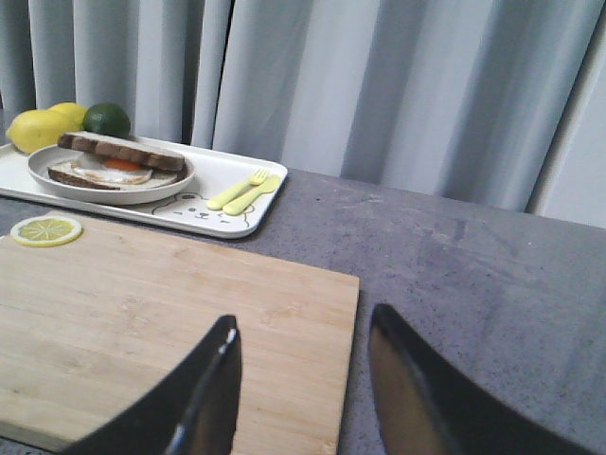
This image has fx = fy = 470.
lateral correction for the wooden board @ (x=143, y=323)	Left
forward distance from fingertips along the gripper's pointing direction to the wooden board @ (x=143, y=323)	20.0 cm
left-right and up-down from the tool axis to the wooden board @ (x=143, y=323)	Left 12.1 cm, down 12.6 cm
